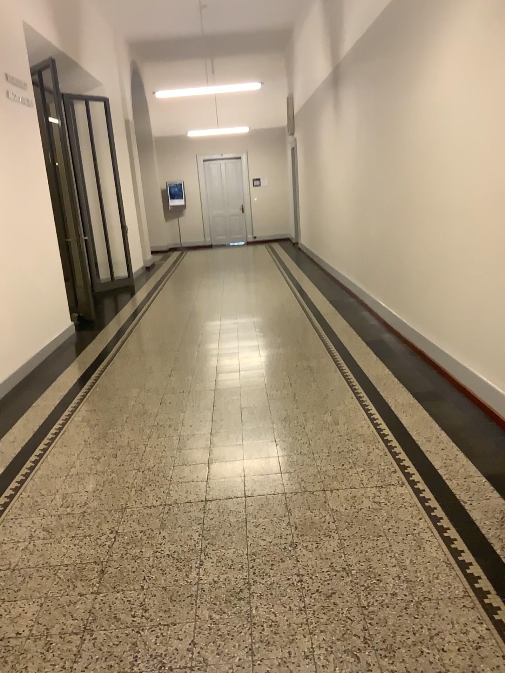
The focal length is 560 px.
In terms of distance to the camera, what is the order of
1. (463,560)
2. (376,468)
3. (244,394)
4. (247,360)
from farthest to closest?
(247,360), (244,394), (376,468), (463,560)

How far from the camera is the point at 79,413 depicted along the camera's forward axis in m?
4.07

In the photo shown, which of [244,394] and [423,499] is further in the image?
[244,394]

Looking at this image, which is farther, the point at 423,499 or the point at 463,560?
the point at 423,499

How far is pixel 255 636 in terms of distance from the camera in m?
1.95

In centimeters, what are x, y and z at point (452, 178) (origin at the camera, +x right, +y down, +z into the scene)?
(137, -103, 382)

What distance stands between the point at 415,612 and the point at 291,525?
71 cm

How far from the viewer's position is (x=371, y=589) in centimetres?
211

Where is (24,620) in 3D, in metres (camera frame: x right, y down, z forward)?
(-0.86, 1.10, 2.11)

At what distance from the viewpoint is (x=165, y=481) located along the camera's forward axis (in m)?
3.04

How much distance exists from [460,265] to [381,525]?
2028mm

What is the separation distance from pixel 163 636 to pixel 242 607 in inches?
11.7

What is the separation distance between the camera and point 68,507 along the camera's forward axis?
2.86 m

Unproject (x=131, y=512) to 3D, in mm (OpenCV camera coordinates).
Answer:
(-593, 909, 2768)

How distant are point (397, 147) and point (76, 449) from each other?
365 cm

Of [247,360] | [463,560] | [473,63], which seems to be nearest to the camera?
[463,560]

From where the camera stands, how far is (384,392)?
407 centimetres

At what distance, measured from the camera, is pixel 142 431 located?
3.69 m

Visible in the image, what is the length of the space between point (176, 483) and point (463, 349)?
2191 mm

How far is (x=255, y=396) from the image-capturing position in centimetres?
414

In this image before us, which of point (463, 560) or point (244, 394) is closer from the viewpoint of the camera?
point (463, 560)

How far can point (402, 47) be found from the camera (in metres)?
4.69

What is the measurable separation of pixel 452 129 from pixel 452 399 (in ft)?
5.99
